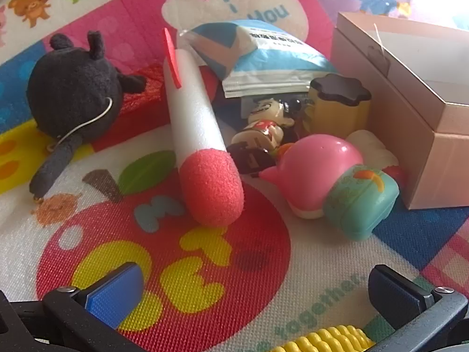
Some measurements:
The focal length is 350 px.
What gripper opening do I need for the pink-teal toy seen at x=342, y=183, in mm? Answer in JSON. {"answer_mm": 61}
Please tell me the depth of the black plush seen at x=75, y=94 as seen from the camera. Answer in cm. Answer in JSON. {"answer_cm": 20.7}
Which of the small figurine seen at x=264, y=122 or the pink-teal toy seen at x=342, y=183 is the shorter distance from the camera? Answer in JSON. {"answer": "pink-teal toy"}
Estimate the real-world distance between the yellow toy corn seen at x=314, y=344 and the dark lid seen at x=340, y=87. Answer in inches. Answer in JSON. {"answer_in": 6.5}
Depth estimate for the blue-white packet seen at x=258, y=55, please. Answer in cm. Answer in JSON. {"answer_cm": 22.6}
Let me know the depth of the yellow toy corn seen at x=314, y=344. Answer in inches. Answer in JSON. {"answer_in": 3.9}
